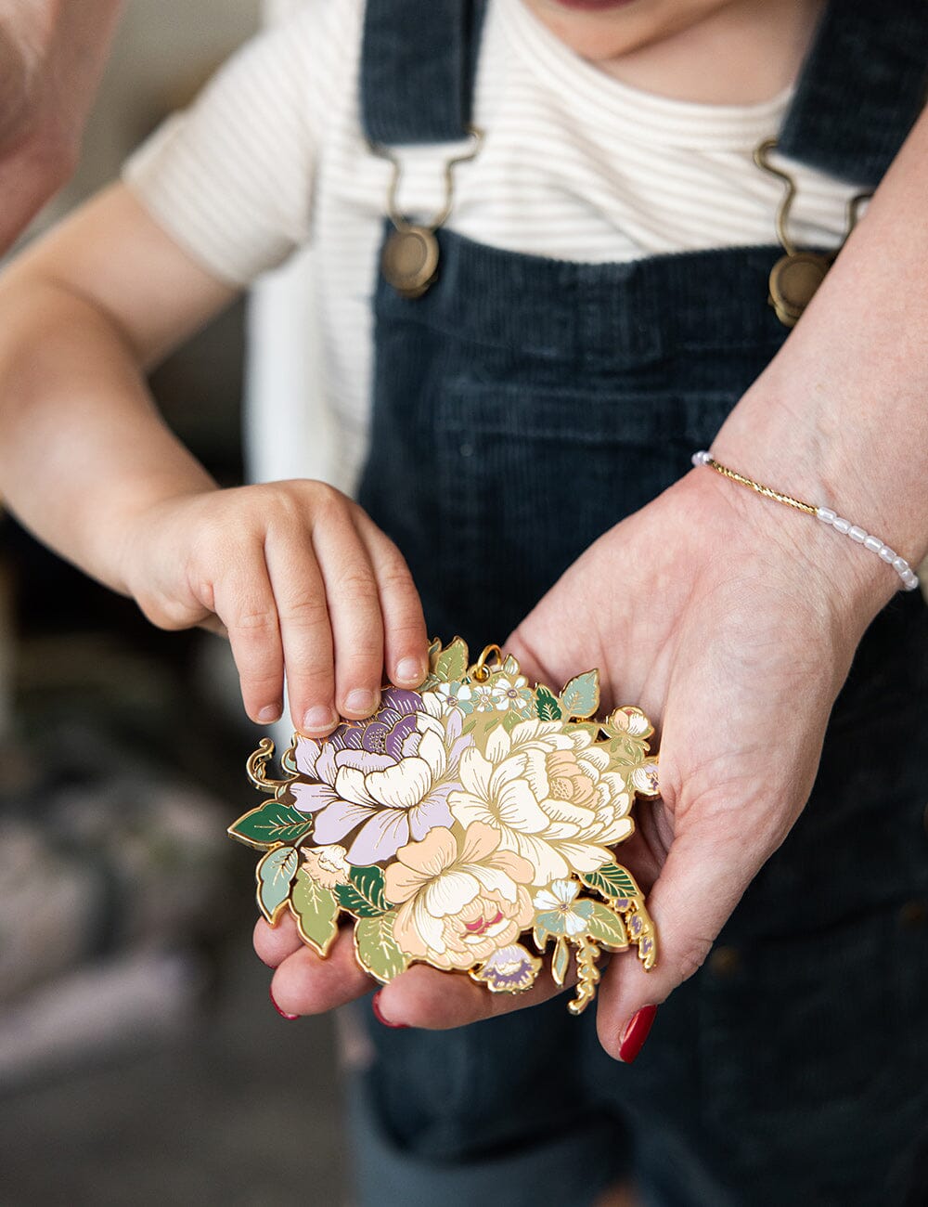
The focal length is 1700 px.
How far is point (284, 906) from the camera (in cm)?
41.8
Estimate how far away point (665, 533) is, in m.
0.43
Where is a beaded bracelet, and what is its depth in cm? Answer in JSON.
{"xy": [820, 515], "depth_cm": 41.8}
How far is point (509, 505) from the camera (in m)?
0.49
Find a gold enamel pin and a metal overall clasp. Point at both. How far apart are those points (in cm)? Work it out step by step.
Gold enamel pin: pixel (461, 829), depth: about 43.0 cm
Metal overall clasp: pixel (798, 262), depth: about 45.8 cm
Offset across the image: about 17.5 cm
Depth offset = 45.8 - 43.0 = 2.8 cm
Straight-line distance = sqrt(offset across the image^2 + depth offset^2) = sqrt(17.5^2 + 2.8^2) = 17.7 cm
